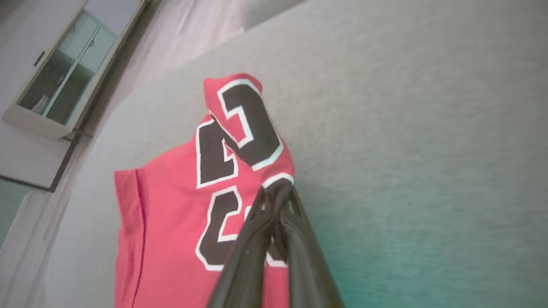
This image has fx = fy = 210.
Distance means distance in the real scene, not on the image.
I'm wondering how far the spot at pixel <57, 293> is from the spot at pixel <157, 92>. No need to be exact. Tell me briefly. ~40cm
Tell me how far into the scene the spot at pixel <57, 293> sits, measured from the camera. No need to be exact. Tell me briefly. Roughly 34cm.
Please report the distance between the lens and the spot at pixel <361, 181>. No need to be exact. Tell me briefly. 14cm, roughly.
